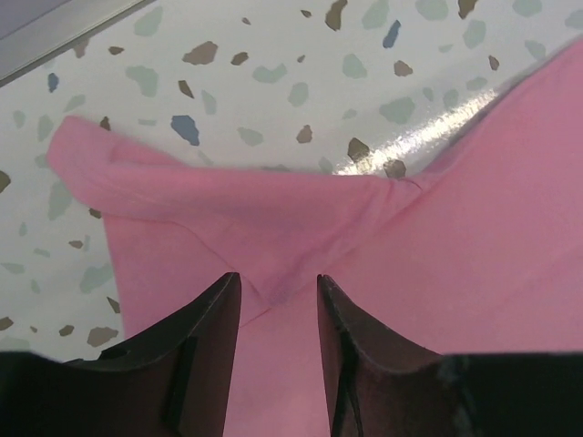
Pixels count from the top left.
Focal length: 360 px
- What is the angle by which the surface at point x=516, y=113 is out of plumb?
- 90 degrees
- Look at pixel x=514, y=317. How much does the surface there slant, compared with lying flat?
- 0 degrees
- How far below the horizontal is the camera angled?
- 85 degrees
